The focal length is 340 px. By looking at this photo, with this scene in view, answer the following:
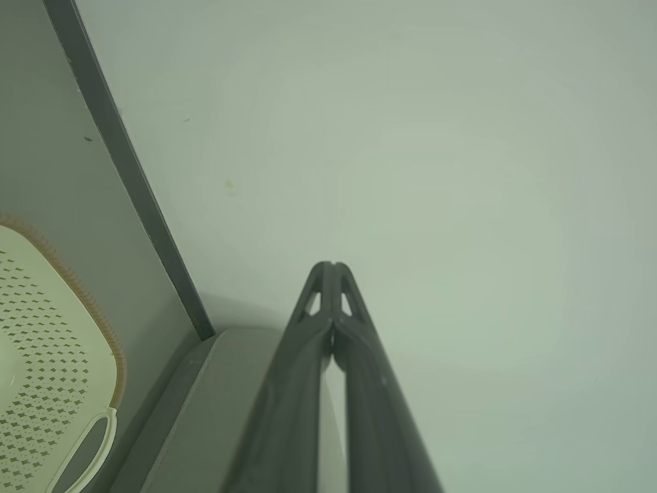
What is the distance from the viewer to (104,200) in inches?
23.06

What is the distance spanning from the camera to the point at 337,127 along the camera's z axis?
532 millimetres

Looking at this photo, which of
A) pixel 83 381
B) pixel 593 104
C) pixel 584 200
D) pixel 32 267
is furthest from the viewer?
pixel 584 200

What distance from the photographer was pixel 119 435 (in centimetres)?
57.6

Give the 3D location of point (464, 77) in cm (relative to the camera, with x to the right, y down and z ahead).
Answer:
(19.5, -24.3, 47.6)

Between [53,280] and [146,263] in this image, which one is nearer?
[53,280]

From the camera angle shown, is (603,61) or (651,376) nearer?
(603,61)

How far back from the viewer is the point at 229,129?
55.1 cm

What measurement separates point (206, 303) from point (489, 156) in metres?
0.655

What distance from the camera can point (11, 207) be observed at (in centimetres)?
42.7

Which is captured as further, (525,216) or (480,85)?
(525,216)

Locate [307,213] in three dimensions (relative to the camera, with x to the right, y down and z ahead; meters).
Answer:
(-0.037, -0.061, 0.616)

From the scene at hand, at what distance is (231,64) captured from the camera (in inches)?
19.69

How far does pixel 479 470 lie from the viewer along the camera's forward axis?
100.6cm

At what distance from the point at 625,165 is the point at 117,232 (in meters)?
0.873

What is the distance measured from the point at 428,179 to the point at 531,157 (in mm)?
159

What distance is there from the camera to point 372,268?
66.1cm

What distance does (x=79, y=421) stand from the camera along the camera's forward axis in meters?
0.384

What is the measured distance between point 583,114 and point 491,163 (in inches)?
5.44

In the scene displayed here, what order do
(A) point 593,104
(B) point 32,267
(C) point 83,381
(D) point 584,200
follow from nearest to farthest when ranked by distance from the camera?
(B) point 32,267 < (C) point 83,381 < (A) point 593,104 < (D) point 584,200

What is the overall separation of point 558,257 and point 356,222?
37.5 centimetres

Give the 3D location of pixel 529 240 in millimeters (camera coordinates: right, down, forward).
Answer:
(361, -10, 587)

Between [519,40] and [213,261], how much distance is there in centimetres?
64.3
